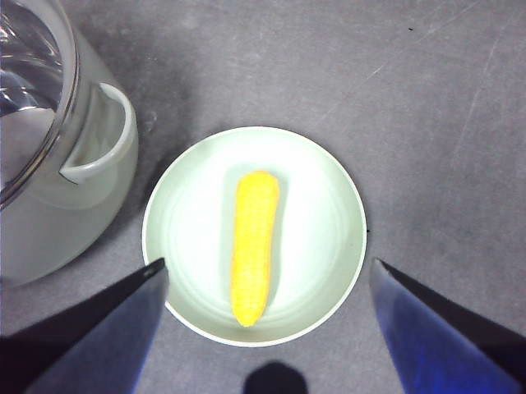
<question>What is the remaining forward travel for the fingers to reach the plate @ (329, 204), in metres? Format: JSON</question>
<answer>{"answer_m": 0.213}</answer>
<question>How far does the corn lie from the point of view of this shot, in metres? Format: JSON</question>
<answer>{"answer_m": 0.312}</answer>
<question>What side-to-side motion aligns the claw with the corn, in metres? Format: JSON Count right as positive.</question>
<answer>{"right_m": -0.013}</answer>
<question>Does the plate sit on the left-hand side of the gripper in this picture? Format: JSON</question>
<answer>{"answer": false}</answer>
